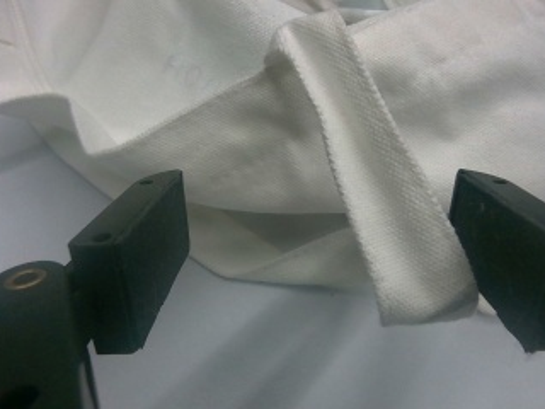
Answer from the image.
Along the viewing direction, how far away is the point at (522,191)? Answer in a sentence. Seen from the camera, the point at (522,191) lies at a depth of 86 mm.
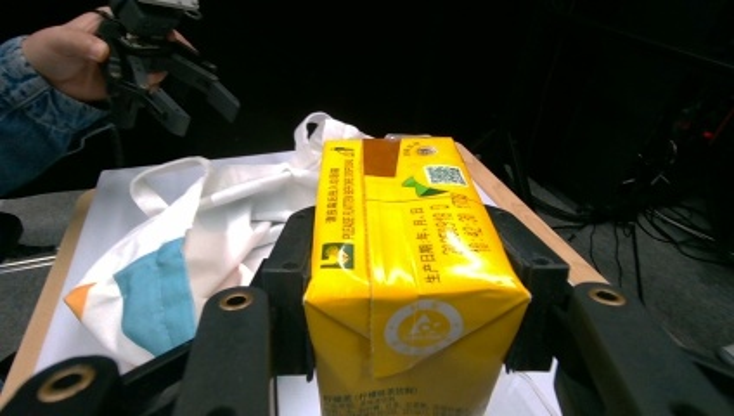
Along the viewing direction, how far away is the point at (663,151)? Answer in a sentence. Seen from the camera, the point at (663,151) lies at a depth of 1531 mm.
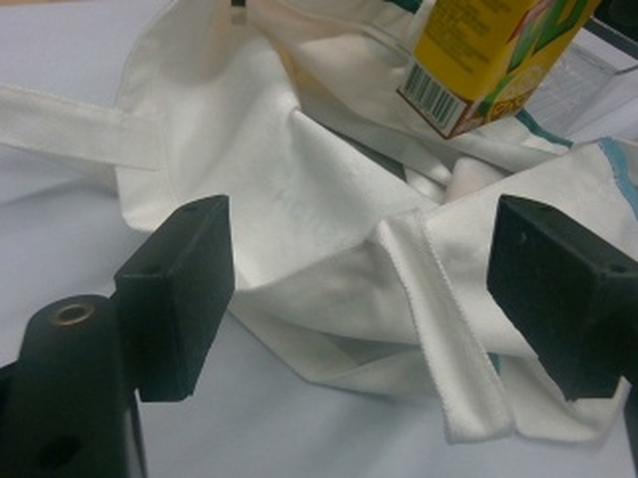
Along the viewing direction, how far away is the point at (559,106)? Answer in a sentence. Seen from the camera, the point at (559,106) lies at a depth of 379 mm.
